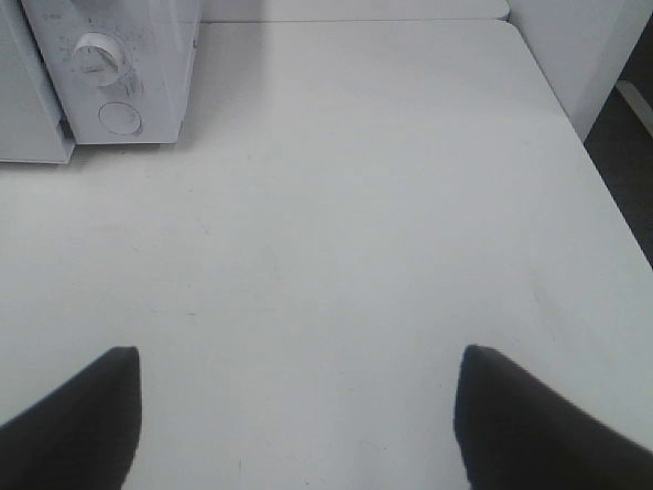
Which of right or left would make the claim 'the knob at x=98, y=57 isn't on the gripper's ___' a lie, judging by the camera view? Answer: left
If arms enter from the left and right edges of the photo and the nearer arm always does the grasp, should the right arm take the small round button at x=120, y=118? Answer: no
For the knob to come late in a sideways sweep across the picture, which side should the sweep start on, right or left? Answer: right
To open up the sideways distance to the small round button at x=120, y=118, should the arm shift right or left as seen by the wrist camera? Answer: right
